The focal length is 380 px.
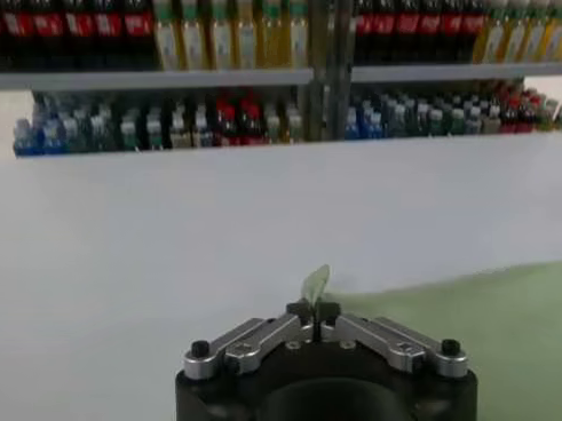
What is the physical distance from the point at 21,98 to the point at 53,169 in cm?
136.8

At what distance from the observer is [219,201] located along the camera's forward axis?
353 mm

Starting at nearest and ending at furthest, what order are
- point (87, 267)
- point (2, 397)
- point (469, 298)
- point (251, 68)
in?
point (2, 397) → point (469, 298) → point (87, 267) → point (251, 68)

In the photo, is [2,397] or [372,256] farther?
[372,256]

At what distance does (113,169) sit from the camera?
40.0cm

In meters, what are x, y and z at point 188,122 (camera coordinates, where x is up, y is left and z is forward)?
(0.267, 0.283, 1.166)

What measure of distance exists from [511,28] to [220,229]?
1.258m

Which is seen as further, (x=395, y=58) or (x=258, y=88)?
(x=258, y=88)

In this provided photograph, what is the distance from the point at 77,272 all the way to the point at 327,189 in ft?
0.743

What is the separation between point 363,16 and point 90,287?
3.517 feet

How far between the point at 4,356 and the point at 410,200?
1.075 feet

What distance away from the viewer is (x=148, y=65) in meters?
1.048

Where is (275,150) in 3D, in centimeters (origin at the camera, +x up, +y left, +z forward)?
(7.0, 0.6, 44.6)

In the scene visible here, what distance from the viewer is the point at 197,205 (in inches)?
13.64

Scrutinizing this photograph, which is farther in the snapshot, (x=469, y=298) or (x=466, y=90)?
(x=466, y=90)

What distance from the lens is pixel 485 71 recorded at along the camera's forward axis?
1.178m

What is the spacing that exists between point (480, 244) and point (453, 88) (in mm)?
1353

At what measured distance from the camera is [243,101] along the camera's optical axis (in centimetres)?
120.1

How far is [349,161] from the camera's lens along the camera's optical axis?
42.3cm

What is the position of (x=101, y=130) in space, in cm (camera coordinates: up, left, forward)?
(22.9, 51.7, 109.9)

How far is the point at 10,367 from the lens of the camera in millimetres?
209

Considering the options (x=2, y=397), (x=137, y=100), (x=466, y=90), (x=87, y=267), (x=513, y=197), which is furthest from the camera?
(x=466, y=90)

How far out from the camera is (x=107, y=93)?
4.108ft
